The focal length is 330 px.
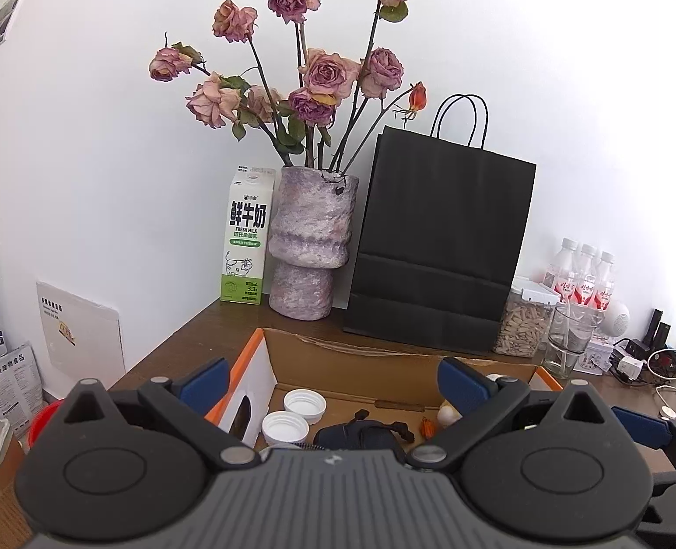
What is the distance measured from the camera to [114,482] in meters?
0.040

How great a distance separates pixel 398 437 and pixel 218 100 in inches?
17.06

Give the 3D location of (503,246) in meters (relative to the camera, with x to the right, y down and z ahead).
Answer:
(0.258, -0.044, 0.462)

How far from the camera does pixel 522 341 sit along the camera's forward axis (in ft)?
1.658

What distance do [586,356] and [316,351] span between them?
514mm

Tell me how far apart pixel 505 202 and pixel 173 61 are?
54.9 centimetres

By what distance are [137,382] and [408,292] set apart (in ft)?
1.306

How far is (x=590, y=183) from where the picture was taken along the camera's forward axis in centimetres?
51.7

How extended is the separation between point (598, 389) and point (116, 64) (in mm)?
1256

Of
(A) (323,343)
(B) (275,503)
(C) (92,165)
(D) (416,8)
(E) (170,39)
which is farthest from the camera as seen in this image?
(C) (92,165)

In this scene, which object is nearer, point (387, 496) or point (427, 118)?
point (387, 496)

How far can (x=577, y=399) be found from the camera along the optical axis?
0.241 ft

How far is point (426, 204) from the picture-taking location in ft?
1.557

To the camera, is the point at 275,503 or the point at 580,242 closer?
the point at 275,503

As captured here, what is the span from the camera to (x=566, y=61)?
0.455 metres

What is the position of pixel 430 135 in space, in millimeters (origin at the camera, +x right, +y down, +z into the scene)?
(160, -239, 512)

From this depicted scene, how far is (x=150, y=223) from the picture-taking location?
0.640 m

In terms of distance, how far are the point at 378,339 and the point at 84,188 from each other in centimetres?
80.3

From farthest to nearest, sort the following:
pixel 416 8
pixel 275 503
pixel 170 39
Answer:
pixel 170 39 → pixel 416 8 → pixel 275 503

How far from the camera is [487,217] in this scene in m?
0.461

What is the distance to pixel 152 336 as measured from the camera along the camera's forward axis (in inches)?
28.11

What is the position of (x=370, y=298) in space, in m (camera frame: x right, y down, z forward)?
(0.051, 0.037, 0.507)
